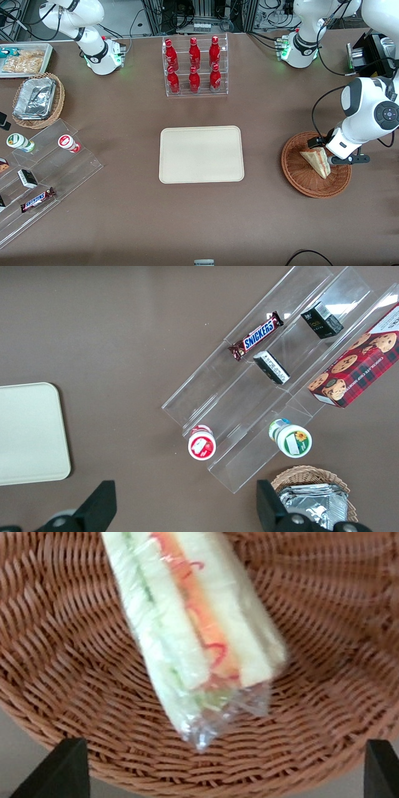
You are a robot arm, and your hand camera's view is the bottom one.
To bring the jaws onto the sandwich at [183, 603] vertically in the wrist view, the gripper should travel 4 centimeters up.
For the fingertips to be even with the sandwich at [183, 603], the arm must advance 5 centimeters.
